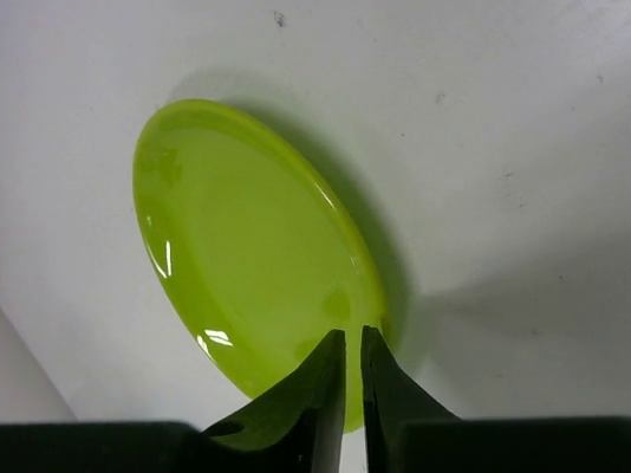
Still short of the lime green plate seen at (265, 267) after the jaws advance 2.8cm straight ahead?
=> Yep.
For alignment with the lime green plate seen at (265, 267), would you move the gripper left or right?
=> left
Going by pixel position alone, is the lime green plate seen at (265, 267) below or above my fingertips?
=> Above.
